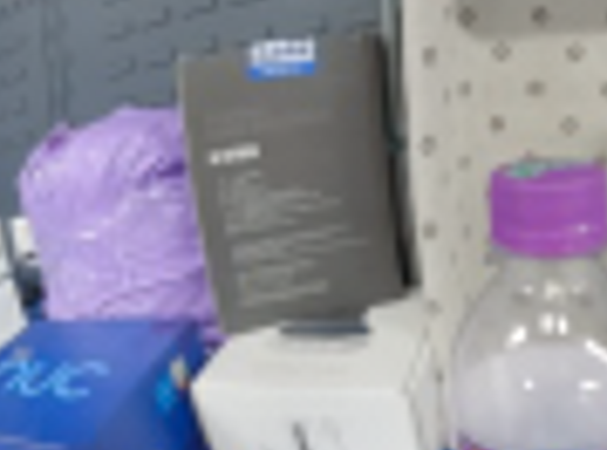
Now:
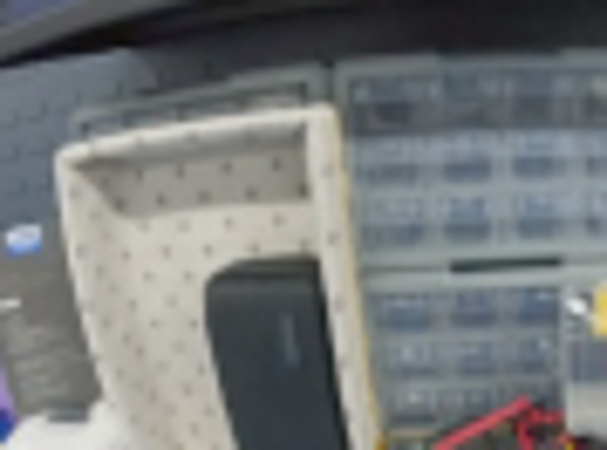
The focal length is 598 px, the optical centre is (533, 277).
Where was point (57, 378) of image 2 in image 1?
[308, 272]
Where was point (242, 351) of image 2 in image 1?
out of view
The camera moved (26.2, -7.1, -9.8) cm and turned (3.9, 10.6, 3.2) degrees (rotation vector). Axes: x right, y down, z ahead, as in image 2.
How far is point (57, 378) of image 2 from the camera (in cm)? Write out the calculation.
In image 1: (308, 272)
Lens distortion: too large to triangulate
Depth by eye ≈ 45.2 cm
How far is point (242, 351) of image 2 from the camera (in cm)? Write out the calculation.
In image 1: out of view, so can't triangulate
Depth by eye ≈ 42.9 cm
